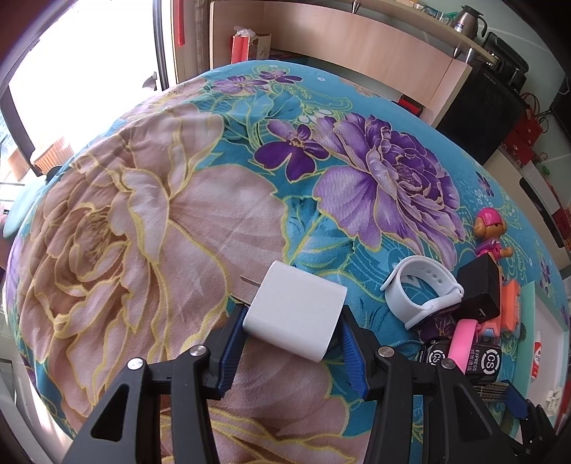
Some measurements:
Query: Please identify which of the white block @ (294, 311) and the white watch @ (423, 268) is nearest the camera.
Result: white block
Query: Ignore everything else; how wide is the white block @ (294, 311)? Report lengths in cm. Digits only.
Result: 4.2
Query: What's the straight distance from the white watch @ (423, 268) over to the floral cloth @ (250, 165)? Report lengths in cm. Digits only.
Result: 15.5
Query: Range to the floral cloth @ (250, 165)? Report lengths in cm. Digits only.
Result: 16.5
